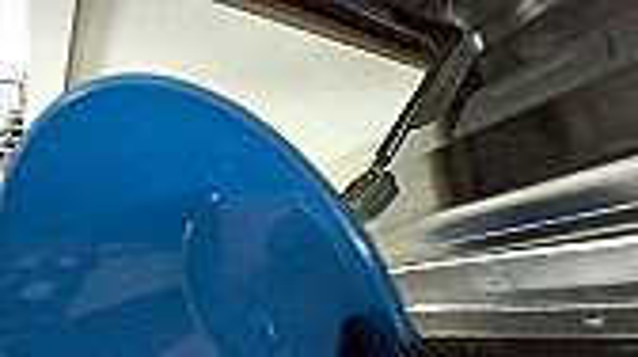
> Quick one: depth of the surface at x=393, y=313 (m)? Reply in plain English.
From the viewpoint of this photo, the surface at x=393, y=313 is 0.085 meters away.
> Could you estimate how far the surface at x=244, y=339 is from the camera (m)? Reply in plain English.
Along the camera's viewing axis, the surface at x=244, y=339 is 0.168 meters out.
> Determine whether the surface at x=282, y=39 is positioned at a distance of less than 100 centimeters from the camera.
yes
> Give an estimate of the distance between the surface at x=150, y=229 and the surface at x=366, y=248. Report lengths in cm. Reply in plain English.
The 3D distance between the surface at x=150, y=229 and the surface at x=366, y=248 comes to 13.8 centimeters.
